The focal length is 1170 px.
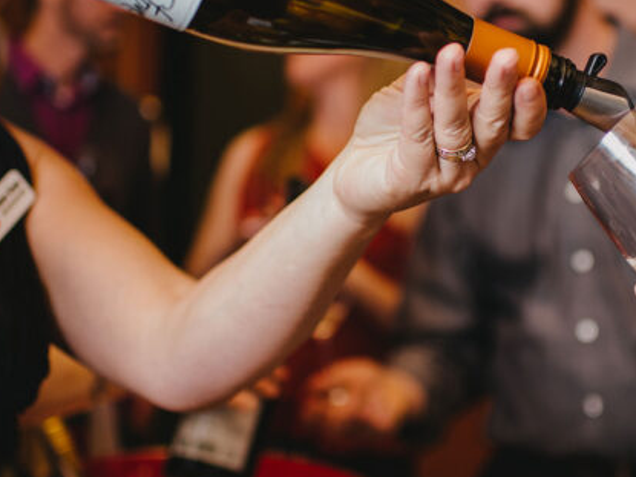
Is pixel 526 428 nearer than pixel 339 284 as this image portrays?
No

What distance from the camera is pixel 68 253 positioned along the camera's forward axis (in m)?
1.21

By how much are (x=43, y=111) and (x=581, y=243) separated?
130cm

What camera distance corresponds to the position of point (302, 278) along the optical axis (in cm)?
104

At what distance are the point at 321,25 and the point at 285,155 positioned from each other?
1.90 metres

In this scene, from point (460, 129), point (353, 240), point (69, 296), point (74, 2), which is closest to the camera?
point (460, 129)

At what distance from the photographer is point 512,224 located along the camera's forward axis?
8.07 feet

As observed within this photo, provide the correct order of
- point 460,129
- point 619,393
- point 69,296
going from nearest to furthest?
point 460,129
point 69,296
point 619,393

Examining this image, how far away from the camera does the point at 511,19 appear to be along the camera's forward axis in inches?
97.6

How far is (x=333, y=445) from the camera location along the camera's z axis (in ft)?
7.81

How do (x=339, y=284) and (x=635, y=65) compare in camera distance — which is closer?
(x=339, y=284)

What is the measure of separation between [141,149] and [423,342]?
96 centimetres

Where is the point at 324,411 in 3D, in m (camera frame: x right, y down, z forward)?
(0.01, 0.31, 2.11)

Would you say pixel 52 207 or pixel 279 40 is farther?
pixel 52 207

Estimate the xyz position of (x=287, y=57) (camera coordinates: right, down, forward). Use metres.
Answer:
(-0.09, -0.55, 3.62)

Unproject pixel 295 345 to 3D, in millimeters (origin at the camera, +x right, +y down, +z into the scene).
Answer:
(-21, 101, 1106)

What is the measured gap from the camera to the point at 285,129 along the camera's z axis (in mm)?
3049

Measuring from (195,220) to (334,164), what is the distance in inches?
119

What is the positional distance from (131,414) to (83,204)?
186cm

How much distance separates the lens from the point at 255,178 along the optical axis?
2.96 metres

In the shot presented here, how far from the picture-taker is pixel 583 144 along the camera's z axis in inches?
98.2

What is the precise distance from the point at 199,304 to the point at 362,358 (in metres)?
1.73

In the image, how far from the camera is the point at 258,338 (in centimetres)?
108
